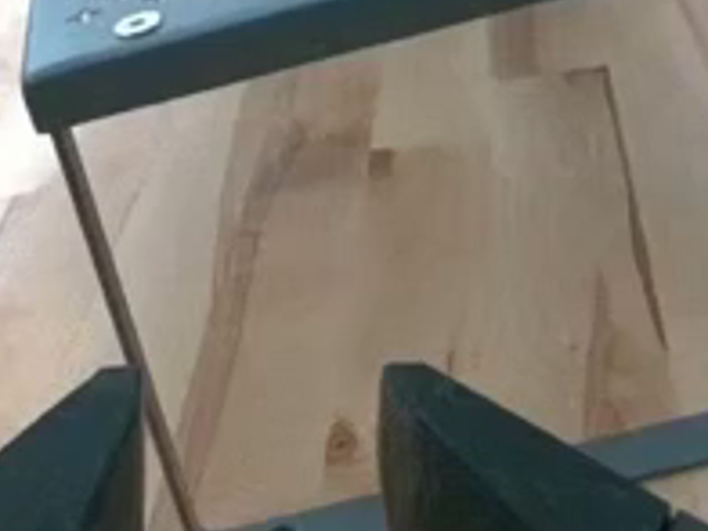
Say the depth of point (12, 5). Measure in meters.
0.640 meters from the camera.
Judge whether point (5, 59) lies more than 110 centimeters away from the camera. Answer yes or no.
No
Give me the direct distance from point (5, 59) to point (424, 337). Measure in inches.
Approximately 12.9 inches.
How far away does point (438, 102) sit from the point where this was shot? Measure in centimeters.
Its depth is about 45.6 centimeters.
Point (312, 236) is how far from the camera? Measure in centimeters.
It's roughly 39.6 centimeters from the lens.
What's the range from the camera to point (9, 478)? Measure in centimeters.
Looks like 7.8 centimeters.
